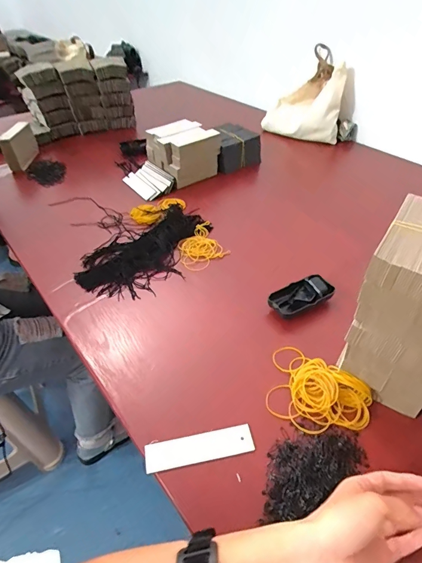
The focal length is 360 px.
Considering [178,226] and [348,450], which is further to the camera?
[178,226]

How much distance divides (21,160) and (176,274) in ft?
2.062

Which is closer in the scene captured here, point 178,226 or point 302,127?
point 178,226

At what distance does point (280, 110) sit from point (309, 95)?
0.300 ft

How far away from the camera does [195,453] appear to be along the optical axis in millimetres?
414

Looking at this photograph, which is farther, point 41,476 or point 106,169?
point 41,476

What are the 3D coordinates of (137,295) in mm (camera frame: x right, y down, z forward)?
(-126, 24, 609)

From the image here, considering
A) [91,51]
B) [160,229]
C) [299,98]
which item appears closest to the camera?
[160,229]

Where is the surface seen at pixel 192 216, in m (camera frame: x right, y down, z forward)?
(-0.039, -0.138, 0.756)

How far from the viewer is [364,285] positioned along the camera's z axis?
1.159ft

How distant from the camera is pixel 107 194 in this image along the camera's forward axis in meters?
1.066

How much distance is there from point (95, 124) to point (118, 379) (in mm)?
836

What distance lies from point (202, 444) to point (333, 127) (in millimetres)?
936

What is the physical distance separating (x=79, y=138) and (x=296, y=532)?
1.130 metres

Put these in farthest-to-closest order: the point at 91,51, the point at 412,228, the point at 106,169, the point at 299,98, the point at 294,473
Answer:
the point at 91,51
the point at 299,98
the point at 106,169
the point at 294,473
the point at 412,228

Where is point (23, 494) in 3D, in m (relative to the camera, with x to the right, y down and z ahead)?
(-0.567, 0.643, 1.074)

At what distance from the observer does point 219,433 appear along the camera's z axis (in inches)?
16.97

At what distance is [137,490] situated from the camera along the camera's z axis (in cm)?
110.3

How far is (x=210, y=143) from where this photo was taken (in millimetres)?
853

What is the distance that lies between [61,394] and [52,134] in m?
0.955

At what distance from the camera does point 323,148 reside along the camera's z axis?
1.099m

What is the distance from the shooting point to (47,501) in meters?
1.056

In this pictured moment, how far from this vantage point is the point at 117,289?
0.620 metres
